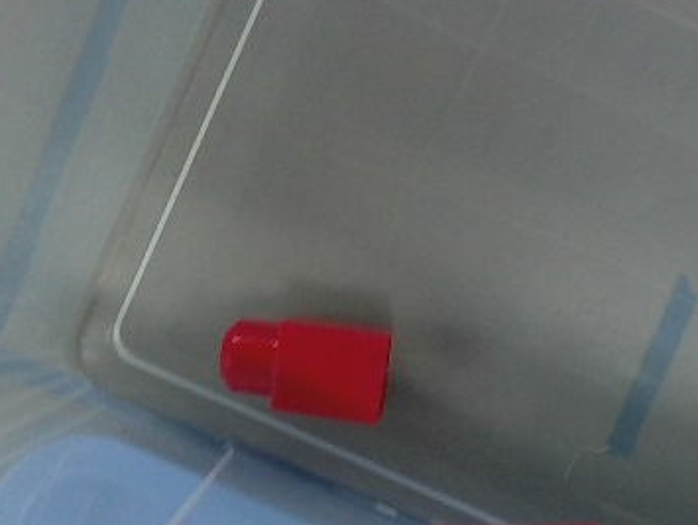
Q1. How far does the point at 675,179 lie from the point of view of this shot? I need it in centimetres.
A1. 29.2 centimetres

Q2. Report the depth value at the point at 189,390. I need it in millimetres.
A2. 312 millimetres

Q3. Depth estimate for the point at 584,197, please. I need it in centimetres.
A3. 29.7 centimetres

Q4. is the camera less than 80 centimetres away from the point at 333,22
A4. yes

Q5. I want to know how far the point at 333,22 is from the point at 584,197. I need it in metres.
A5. 0.101 metres

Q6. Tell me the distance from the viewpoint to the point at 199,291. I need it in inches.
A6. 12.3 inches

